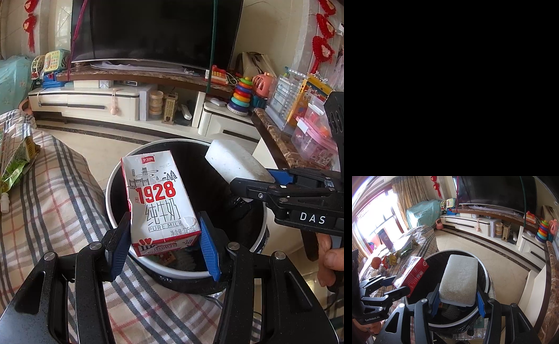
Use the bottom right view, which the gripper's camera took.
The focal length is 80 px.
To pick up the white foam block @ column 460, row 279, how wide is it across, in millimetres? 48 mm
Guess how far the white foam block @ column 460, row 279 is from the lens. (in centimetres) 10.6 cm
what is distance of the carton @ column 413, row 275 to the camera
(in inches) 5.4 in
